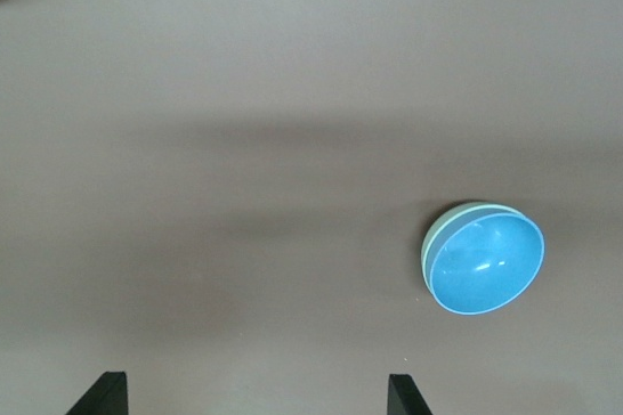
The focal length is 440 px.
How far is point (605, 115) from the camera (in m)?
0.50
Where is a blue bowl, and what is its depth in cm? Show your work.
Position in the image: (483, 251)
Endpoints: (422, 258), (542, 258)
Span in the image = 542 - 422 = 120 px
Actual span ≈ 13.4 cm
Distance = focal length * actual span / span in the image = 440 * 13.4 / 120 = 49.1 cm
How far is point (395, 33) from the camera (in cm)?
46.0
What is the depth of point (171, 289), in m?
0.56
